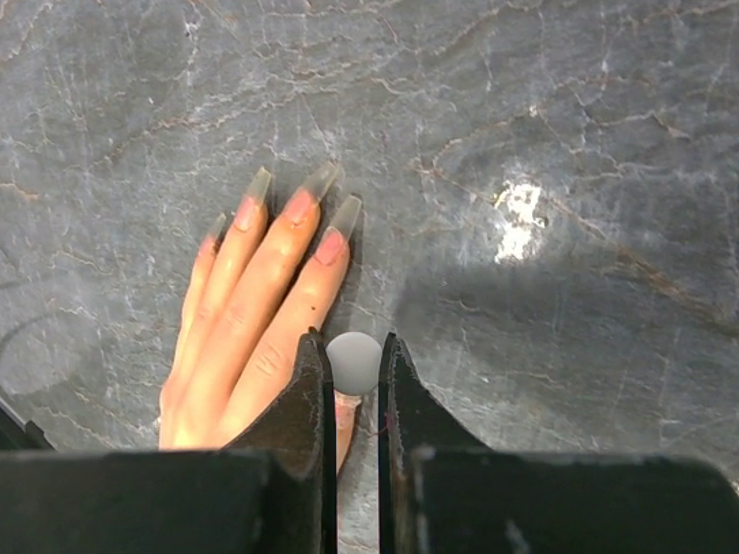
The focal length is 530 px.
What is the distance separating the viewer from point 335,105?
6.45 inches

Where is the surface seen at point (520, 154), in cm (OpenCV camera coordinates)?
(3.8, -3.1, 13.3)

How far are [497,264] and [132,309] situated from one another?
198 millimetres

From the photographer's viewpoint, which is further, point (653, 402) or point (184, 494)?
point (653, 402)

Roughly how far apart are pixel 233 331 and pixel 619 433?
12.4 centimetres

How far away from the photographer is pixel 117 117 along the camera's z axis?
236 millimetres

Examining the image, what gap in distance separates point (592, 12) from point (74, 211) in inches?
10.40

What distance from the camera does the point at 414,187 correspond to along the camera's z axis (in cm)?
15.4

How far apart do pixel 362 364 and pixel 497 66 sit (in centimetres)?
8.1

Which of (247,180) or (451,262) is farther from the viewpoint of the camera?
(247,180)

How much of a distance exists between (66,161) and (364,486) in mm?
222

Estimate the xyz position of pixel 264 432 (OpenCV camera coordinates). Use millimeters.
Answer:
(-17, 25, 85)

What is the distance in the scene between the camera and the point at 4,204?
33.4 centimetres

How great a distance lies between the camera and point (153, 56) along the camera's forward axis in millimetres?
212

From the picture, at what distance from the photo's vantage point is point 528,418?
0.15 meters

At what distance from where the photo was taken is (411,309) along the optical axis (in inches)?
6.45

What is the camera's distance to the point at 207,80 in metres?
0.20

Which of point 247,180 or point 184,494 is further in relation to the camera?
point 247,180

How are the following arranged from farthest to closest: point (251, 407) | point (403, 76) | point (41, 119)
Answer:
point (41, 119) > point (251, 407) > point (403, 76)

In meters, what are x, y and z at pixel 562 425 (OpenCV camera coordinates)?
(0.052, 0.040, 0.143)

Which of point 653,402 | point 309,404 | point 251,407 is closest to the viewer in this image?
point 309,404

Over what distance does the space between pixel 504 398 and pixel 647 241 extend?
5.8cm

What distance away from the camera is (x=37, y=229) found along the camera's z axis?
314mm
